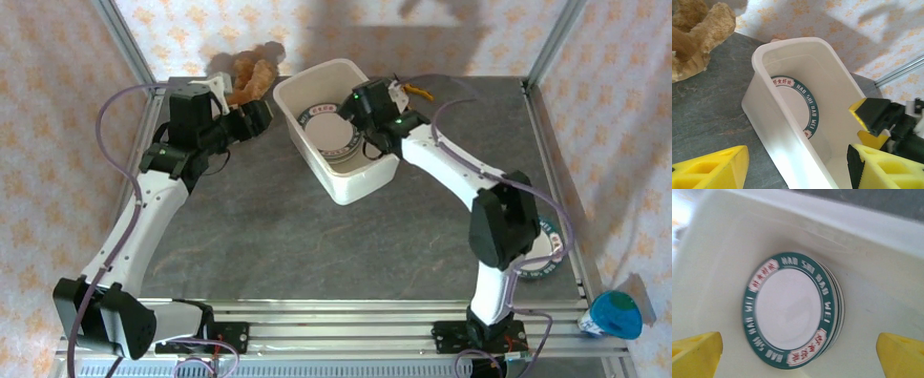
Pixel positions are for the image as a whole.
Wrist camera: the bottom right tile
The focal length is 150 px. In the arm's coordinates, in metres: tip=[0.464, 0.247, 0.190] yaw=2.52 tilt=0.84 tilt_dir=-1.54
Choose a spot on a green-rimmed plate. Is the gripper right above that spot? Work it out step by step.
Green-rimmed plate: at (790, 315)
Spot straight below the gripper: (862, 322)
Offset right in the picture ≈ -0.105 m
Offset up in the picture ≈ 0.010 m
Picture right, in the arm's axes = (cos(yaw), sin(yaw)) = (cos(2.52), sin(2.52)) = (-0.813, 0.582)
Picture up, in the arm's axes = (-sin(yaw), cos(yaw)) = (-0.582, -0.813)
Move = offset right * picture right + offset up * picture up = -0.105 * (-0.813, 0.582) + 0.010 * (-0.582, -0.813) = (0.080, -0.069) m
Goal = tip + move = (0.464, 0.247) + (0.080, -0.069) = (0.544, 0.178) m
Distance to move = sqrt(0.080^2 + (-0.069)^2) = 0.106 m
Lined up (within 0.02 m)? 0.106 >= 0.02, so no
